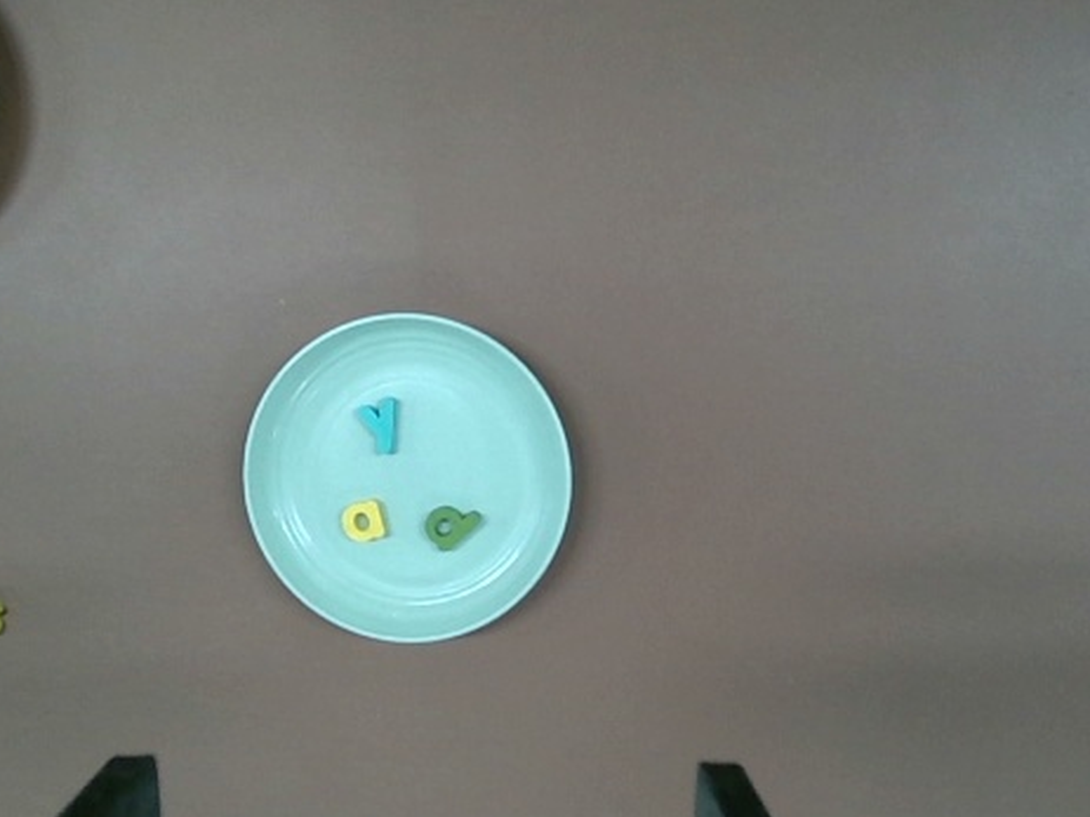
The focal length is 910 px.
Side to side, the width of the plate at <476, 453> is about 198 mm.
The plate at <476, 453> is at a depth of 560 mm.
